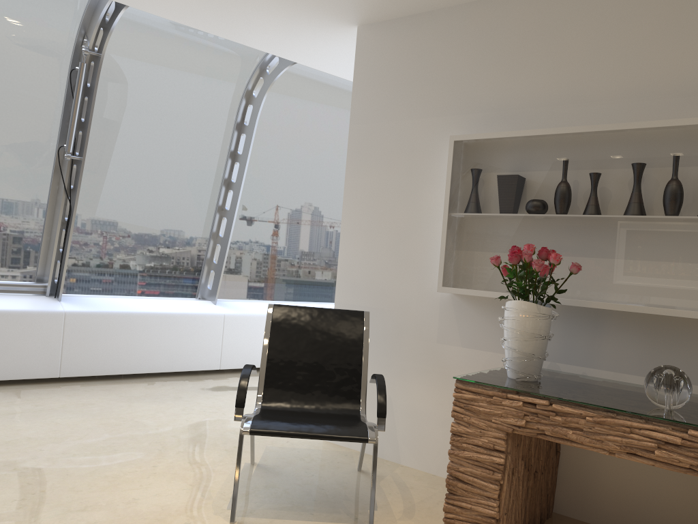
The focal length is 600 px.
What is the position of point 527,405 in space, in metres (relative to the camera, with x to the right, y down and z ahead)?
(0.76, 0.61, 2.58)

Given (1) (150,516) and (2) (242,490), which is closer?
(1) (150,516)

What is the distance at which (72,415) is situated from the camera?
432 cm

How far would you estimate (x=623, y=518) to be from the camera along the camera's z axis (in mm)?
3032

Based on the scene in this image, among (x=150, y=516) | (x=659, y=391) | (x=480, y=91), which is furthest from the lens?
(x=480, y=91)

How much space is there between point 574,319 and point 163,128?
166 inches

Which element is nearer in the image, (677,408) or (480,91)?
(677,408)

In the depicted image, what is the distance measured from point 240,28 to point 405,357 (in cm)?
267

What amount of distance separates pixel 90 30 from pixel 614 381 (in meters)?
4.63

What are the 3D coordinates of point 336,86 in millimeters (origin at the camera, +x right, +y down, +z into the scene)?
(-135, -1880, 6473)

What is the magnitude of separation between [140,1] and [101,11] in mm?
807

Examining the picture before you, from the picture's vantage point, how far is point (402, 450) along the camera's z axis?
383 centimetres

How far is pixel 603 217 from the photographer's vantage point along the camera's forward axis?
3.01 meters

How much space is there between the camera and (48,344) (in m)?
5.17

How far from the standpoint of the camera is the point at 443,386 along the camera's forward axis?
3.68 metres

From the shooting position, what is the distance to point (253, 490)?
3198 millimetres

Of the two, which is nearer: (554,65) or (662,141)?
(662,141)

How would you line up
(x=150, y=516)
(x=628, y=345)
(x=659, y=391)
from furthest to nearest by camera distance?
1. (x=628, y=345)
2. (x=150, y=516)
3. (x=659, y=391)

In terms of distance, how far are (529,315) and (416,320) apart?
1.11 m

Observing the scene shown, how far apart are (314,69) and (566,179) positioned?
12.1 ft

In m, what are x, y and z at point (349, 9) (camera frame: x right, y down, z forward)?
(0.00, -1.66, 3.96)

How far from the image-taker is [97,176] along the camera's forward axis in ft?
18.2

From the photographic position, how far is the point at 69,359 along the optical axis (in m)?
5.29
